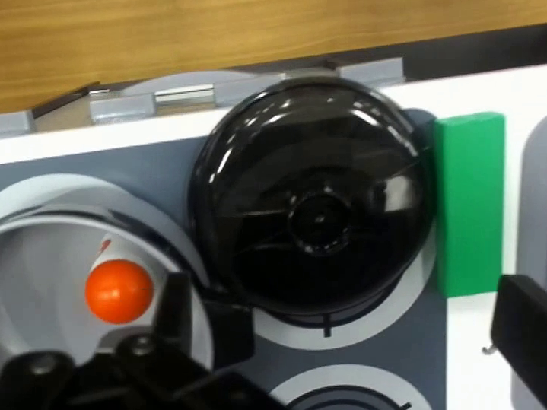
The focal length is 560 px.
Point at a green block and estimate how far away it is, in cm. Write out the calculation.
Pixel: (470, 204)
Edge pixels: (469, 115), (474, 294)
Apparent size = sqrt((474 - 469)**2 + (294 - 115)**2) = 179 px
Real size ~ 9.2 cm
Distance from the camera = focal length * real size / apparent size = 560 * 9.2 / 179 = 28.8 cm
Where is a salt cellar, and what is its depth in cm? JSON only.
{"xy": [118, 292], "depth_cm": 23.7}
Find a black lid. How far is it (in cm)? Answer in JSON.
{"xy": [319, 193], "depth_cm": 26.5}
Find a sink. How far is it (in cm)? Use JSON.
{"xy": [538, 199], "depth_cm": 28.4}
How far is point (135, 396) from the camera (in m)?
0.109
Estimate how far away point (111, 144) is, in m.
0.269
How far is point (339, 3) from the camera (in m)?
0.731
